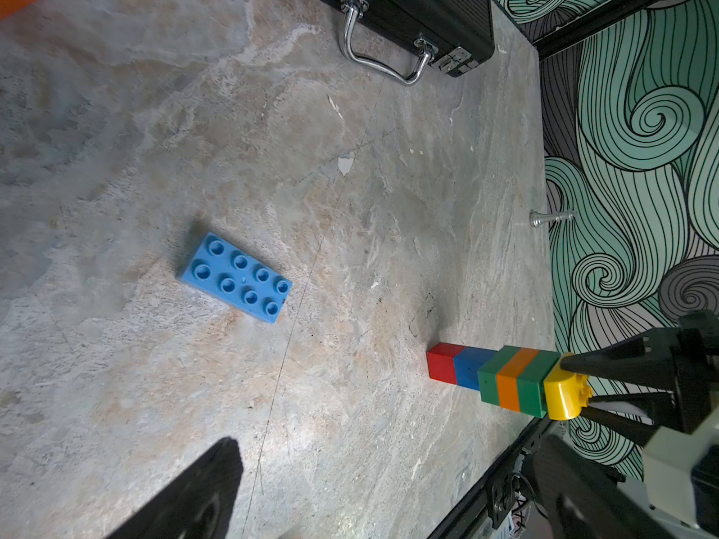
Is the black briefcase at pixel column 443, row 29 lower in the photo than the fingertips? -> no
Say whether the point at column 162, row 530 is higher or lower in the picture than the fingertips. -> lower
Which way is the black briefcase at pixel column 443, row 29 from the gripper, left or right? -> right
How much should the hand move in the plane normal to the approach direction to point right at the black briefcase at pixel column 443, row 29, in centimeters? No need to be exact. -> right 6 centimeters; up 16 centimeters
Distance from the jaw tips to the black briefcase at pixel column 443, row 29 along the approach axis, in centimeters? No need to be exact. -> 33 centimeters
